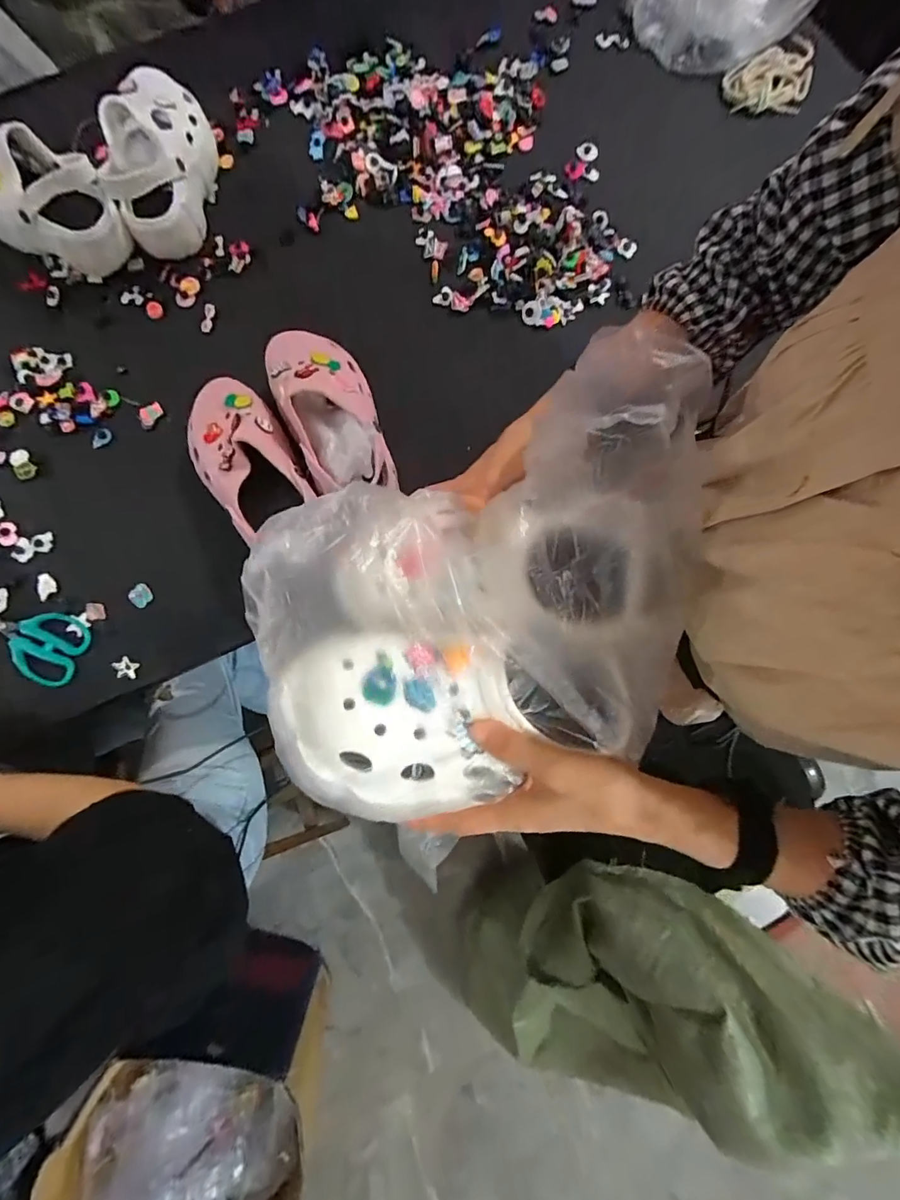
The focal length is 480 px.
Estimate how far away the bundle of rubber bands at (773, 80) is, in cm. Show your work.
Edges: (722, 101), (815, 44)
True size ≈ 16.7 cm
Apparent size = √((815 − 722)² + (101 − 44)²) = 109 px
Depth = focal length × true size / apparent size = 480 × 16.7 / 109 = 73.5 cm
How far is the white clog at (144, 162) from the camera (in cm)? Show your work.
Edges: (158, 69), (158, 259)
True size ≈ 26.6 cm
Apparent size = 259 − 69 = 190 px
Depth = focal length × true size / apparent size = 480 × 26.6 / 190 = 67.2 cm
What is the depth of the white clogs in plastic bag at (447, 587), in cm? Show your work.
Edges: (608, 327), (608, 757)
True size ≈ 29.3 cm
Apparent size = 757 − 327 = 430 px
Depth = focal length × true size / apparent size = 480 × 29.3 / 430 = 32.7 cm
